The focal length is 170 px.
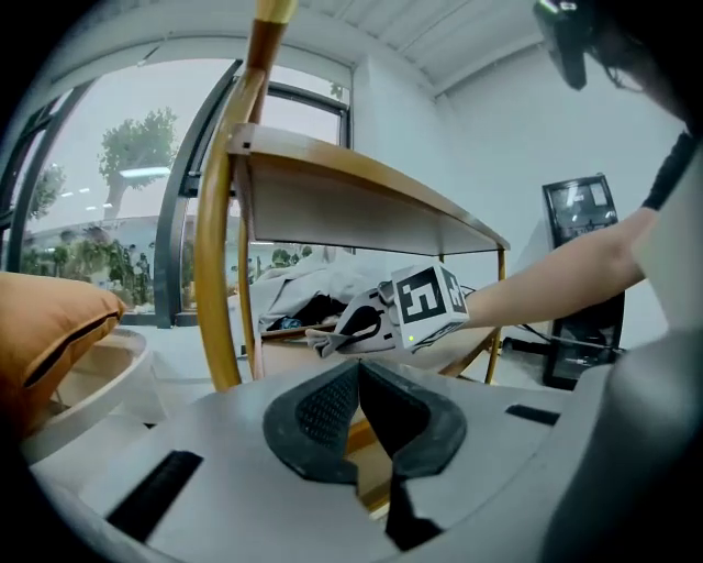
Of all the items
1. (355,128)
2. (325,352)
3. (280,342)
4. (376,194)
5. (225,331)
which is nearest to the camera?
(225,331)

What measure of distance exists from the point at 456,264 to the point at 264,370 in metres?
1.269

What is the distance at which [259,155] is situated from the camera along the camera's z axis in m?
0.069

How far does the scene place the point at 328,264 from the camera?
0.703 m

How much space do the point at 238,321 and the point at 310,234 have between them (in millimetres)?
343

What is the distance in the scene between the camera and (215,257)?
78 millimetres

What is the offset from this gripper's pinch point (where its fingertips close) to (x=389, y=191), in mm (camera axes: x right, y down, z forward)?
(19, -122, 9)

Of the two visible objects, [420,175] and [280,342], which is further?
[420,175]

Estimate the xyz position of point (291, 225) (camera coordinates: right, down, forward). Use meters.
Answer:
(-0.092, -0.078, 0.227)

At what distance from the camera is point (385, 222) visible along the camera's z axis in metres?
0.215

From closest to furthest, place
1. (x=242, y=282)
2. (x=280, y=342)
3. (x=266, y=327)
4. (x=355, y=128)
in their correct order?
(x=242, y=282), (x=280, y=342), (x=266, y=327), (x=355, y=128)

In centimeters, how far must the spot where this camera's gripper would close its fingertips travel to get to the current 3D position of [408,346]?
7.8

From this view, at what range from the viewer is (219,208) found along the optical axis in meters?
0.077

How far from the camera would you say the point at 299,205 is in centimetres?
14.8

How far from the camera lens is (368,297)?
0.250 m

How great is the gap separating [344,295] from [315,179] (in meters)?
0.487

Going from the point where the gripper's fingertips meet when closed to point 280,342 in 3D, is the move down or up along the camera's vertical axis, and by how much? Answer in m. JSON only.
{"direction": "down", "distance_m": 0.083}

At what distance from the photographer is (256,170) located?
0.083 meters

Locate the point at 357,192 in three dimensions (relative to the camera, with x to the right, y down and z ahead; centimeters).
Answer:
(0.2, -6.8, 12.2)

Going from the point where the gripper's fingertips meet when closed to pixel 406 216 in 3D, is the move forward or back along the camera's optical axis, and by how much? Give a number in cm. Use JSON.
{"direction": "forward", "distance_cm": 7.0}

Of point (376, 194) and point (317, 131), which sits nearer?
point (376, 194)

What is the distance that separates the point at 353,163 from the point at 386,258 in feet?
2.298

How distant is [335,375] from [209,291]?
0.086 metres

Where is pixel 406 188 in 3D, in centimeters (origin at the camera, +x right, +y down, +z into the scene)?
(4.2, -7.4, 12.3)

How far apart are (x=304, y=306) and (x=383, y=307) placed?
15.13 inches

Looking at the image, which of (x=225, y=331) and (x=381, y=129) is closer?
(x=225, y=331)

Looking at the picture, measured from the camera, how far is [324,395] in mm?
71
